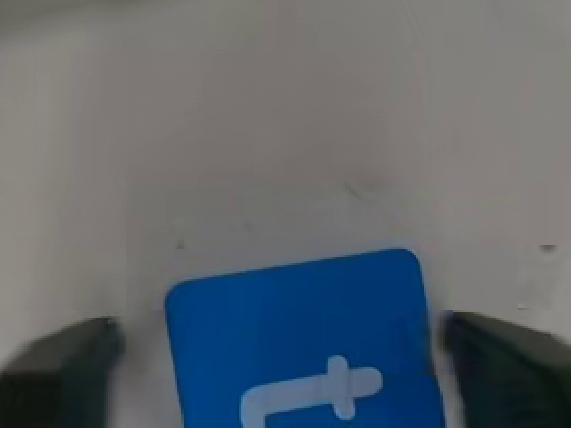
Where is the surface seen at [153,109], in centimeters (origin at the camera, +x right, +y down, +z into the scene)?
(-1.8, -1.4, 11.0)

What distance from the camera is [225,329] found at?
9.5 cm

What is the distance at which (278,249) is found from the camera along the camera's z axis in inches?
4.37

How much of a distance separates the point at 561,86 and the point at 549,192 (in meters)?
0.015

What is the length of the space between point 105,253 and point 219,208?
0.017m

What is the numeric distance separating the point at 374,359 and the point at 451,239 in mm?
26

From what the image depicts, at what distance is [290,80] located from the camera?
0.113 metres

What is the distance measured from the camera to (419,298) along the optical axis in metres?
0.100

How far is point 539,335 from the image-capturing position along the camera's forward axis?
0.301 feet

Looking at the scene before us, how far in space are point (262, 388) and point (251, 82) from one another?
4.3cm

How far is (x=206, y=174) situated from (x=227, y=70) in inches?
0.57

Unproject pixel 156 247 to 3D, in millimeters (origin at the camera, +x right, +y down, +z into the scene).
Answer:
(-18, 5, 109)

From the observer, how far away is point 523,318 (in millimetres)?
114

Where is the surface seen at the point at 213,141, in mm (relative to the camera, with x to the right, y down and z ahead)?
(-10, -10, 111)

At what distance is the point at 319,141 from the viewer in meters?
0.113

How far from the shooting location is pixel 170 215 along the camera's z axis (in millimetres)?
110

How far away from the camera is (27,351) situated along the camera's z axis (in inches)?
3.42
